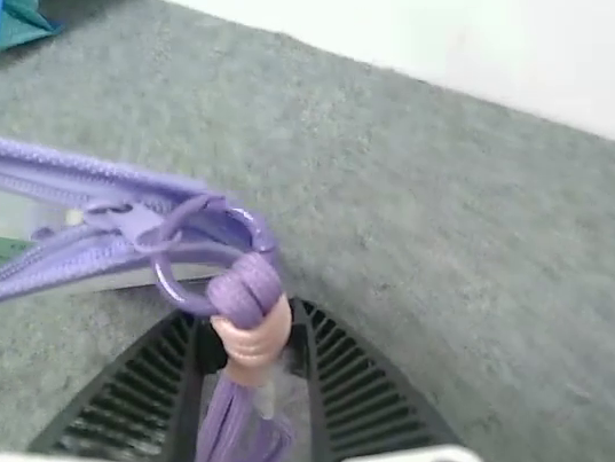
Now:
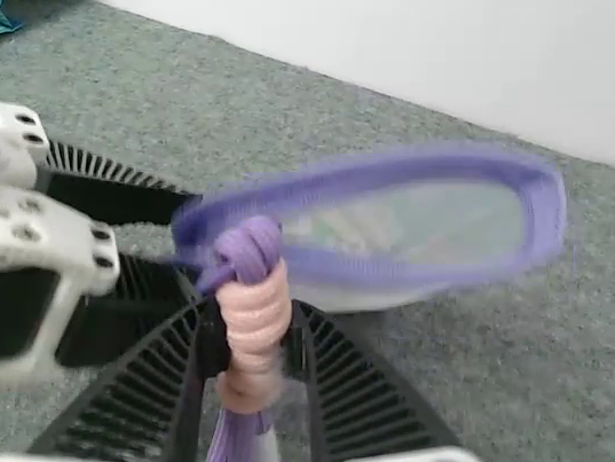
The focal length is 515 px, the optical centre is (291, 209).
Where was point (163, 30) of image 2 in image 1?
[221, 27]
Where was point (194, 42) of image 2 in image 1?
[257, 42]
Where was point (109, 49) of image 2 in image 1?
[159, 53]
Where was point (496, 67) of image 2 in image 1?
out of view
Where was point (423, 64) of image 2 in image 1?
[552, 66]
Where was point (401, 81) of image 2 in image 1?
[519, 88]
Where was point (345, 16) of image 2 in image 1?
[448, 6]
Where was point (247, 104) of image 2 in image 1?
[321, 121]
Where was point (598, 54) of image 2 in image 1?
out of view
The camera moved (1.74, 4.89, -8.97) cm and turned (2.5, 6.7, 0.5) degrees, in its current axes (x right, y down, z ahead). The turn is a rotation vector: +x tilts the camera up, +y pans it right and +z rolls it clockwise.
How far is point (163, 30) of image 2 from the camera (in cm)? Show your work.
Match in image 1: (221, 27)
Lens distortion: small
Corrected for the turn = (221, 27) rotated by (-2.5, -6.7, -0.5) degrees = (158, 49)
Disparity in y = 49 − 30 = 19 px
Pixels from centre = 49 − 209 = -160 px
Depth = (focal length × move down − pixels from centre × move ahead) ÷ disparity = (515 × 4.89 − (-160) × (-8.97)) ÷ 19 = (2518.35 − 1435.2) ÷ 19 = 1083.15 ÷ 19 = 57.0 cm
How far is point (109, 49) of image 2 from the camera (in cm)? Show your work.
Match in image 1: (159, 53)
Lens distortion: small
Corrected for the turn = (159, 53) rotated by (-2.5, -6.7, -0.5) degrees = (93, 73)
Disparity in y = 73 − 49 = 24 px
Pixels from centre = 73 − 209 = -136 px
Depth = (focal length × move down − pixels from centre × move ahead) ÷ disparity = (515 × 4.89 − (-136) × (-8.97)) ÷ 24 = (2518.35 − 1219.92) ÷ 24 = 1298.43 ÷ 24 = 54.1 cm
